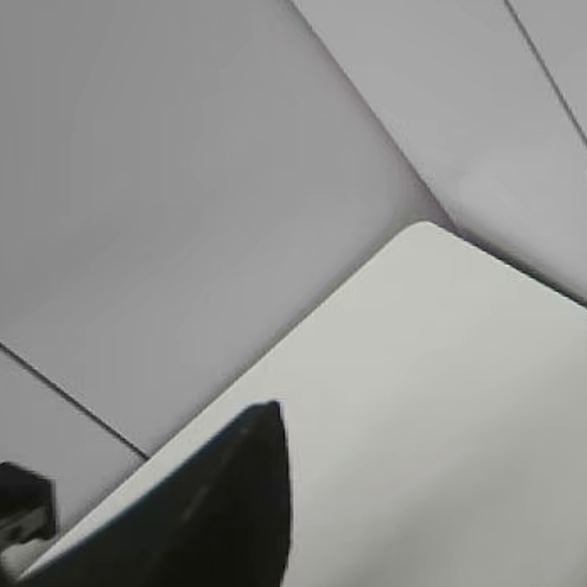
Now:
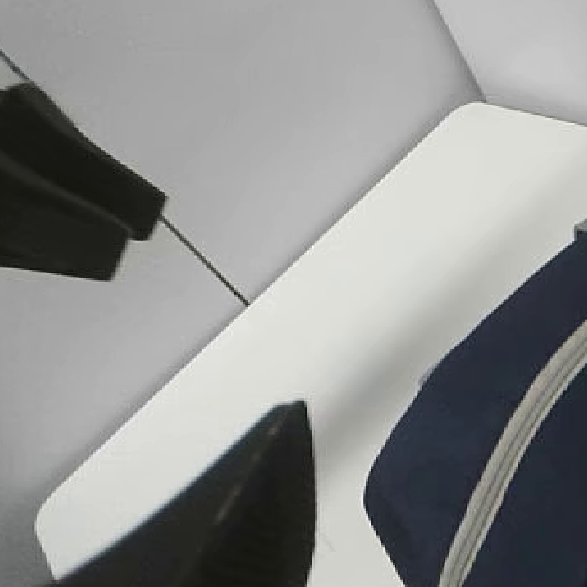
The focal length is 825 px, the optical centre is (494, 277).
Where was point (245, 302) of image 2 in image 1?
[142, 456]
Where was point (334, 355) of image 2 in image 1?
hidden
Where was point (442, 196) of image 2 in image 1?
[364, 339]
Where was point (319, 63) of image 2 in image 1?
[231, 182]
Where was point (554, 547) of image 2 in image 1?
out of view
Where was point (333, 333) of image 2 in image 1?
hidden
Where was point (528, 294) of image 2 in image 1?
out of view
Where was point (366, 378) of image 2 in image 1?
out of view
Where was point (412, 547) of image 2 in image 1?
out of view
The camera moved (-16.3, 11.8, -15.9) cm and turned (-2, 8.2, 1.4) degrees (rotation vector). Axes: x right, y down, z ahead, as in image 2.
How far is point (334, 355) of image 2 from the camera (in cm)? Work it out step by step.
In image 1: hidden, so can't triangulate
Depth: about 76.5 cm
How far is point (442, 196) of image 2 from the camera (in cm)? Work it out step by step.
In image 1: (364, 339)
Lens distortion: small
Without the rotation = (364, 339) rotated by (2, -8.2, -1.4) degrees = (241, 316)
Shift in x = 241 - 442 = -201 px
Pixels from centre = 241 - 494 = -253 px
Depth = (focal length * move right - pixels from centre * move ahead) / shift = (825 * (-16.3) - (-253) * (-15.9)) / (-201) = (-13447.5 - 4022.7) / (-201) = -17470.2 / (-201) = 86.9 cm
